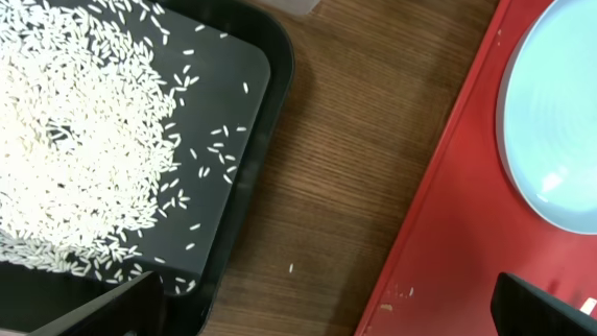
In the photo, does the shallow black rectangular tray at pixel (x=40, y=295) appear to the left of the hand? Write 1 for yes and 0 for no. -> 1
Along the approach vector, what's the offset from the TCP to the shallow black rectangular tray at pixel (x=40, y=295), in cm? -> 6.5
